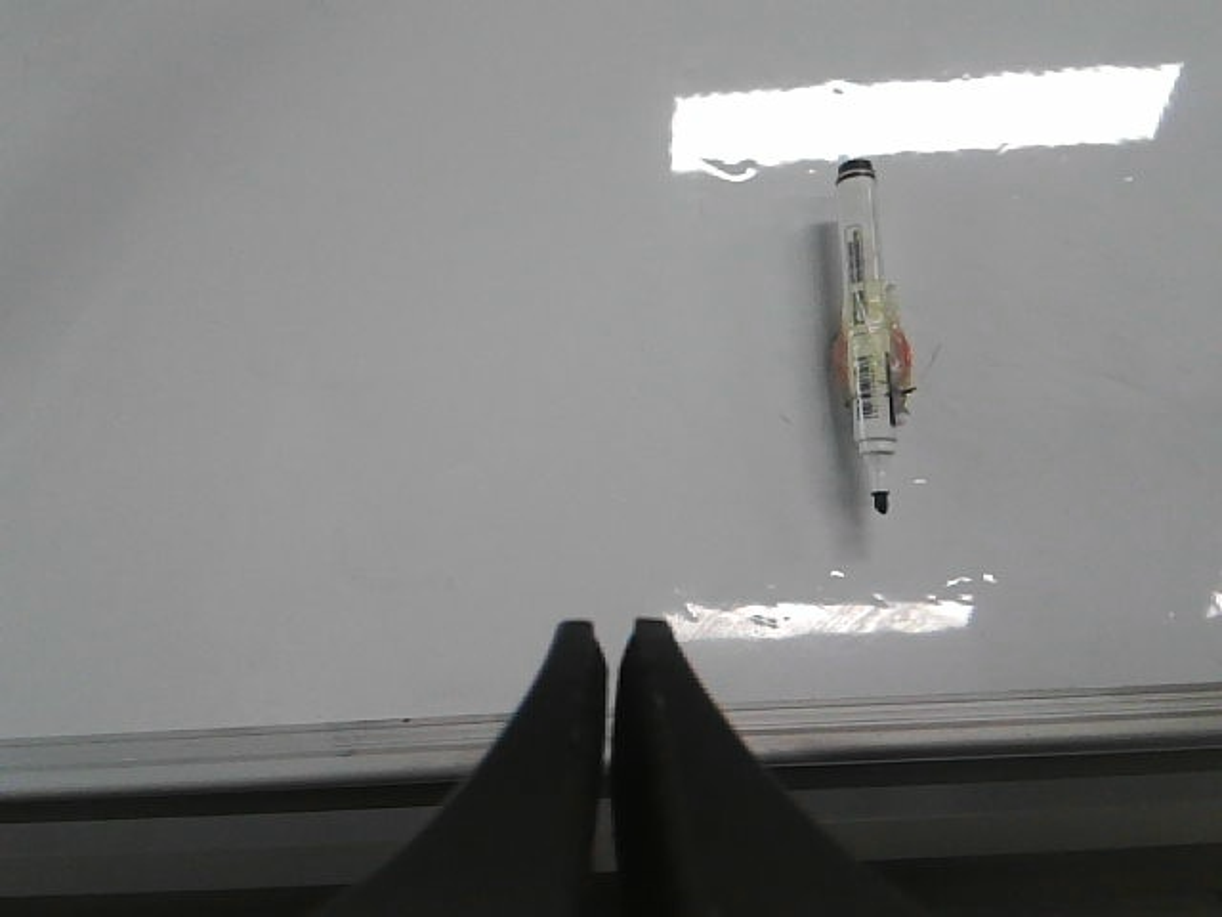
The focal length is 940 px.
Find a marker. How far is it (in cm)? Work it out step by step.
Location: (875, 354)
Opposite edges: (838, 172), (893, 455)
Span in pixels = √((893 - 838)² + (455 - 172)²) = 288 px
Real span ≈ 11.4 cm
Distance = focal length · real span / span in pixels = 940 · 11.4 / 288 = 37.2 cm
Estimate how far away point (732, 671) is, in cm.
33.4
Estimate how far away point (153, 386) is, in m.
0.363
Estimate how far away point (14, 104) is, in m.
0.400
